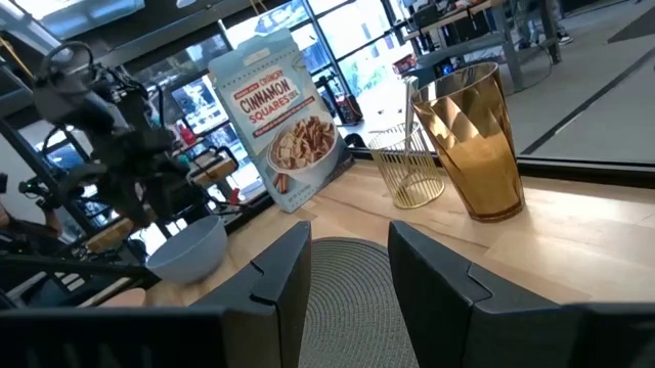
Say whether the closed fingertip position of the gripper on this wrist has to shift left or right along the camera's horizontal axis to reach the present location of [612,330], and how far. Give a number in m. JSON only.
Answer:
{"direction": "right", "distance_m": 0.020}

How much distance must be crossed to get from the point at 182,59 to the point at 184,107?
0.564 m

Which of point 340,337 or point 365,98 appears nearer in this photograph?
point 340,337

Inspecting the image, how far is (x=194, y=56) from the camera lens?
372.8 cm

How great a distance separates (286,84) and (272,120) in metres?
0.075

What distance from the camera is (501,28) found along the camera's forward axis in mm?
2673

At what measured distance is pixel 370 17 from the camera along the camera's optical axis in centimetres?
397.3

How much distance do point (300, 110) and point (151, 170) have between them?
0.297m

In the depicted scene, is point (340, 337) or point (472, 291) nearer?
point (472, 291)

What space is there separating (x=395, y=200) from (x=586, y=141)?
187.5 cm

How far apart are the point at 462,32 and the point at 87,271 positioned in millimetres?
3256

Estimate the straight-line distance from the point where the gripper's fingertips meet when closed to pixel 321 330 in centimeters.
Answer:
26.2

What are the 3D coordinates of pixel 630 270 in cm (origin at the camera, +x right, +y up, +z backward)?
(23.3, -6.6, -25.0)

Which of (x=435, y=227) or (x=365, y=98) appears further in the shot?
(x=365, y=98)

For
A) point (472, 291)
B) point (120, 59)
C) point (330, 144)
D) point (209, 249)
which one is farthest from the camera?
point (120, 59)

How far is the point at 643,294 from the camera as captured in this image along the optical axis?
231 millimetres

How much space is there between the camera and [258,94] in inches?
24.87

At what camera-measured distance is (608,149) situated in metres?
1.658

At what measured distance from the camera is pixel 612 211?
30.5cm

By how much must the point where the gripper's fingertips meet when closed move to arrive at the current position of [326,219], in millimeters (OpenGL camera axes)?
(-6, -41, -457)

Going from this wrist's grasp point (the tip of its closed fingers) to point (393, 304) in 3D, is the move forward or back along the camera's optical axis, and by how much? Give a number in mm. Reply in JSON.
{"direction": "forward", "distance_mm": 216}

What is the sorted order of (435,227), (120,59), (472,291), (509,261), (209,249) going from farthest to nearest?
(120,59), (209,249), (435,227), (509,261), (472,291)

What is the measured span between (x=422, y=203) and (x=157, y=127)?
42.4 centimetres

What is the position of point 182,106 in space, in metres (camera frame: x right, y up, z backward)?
(-1.553, 0.846, -3.625)

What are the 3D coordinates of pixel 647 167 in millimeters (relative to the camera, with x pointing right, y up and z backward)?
(309, 16, -315)

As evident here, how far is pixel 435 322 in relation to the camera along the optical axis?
7.3 centimetres

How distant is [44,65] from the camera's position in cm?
41.2
